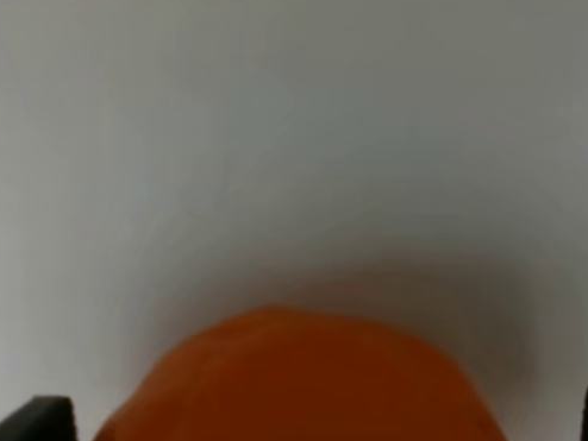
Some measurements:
[request] Is point [252, 241] out past 10 centimetres from the camera?
[reply] Yes.
[request] How far does point [374, 46] sit from point [237, 150]? Report lengths in cm. Roughly is fine.
[reply] I get 3 centimetres.
[request] How far off is point [49, 76] from whoever took this picture? Report lengths in cm. Roughly is fine.
[reply] Estimated at 14 centimetres.
[request] please estimate depth for point [237, 150]
Report lengths in cm. Roughly is fine.
[reply] Maybe 14 centimetres.
